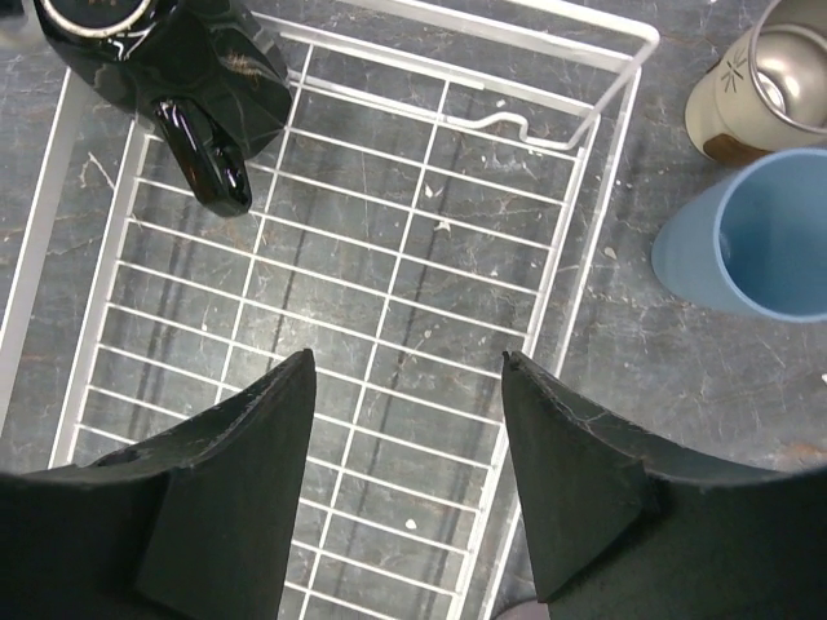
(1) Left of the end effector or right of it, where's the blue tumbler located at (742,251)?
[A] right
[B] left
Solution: A
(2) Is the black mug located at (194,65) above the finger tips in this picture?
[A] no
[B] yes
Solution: B
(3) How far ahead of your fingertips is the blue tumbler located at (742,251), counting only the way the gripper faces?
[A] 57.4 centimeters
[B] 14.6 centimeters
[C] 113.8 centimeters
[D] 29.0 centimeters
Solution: B
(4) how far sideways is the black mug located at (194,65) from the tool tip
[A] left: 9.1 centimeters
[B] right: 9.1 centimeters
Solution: A
